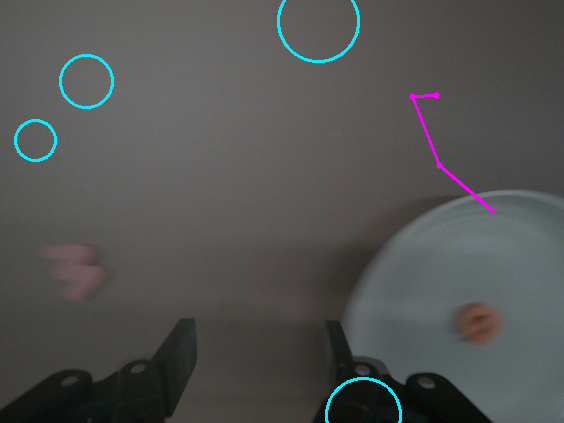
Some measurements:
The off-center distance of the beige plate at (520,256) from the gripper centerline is 0.17 metres to the right.
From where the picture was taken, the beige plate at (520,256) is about 0.23 metres away.
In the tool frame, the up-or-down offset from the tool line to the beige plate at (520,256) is 0.02 metres up.
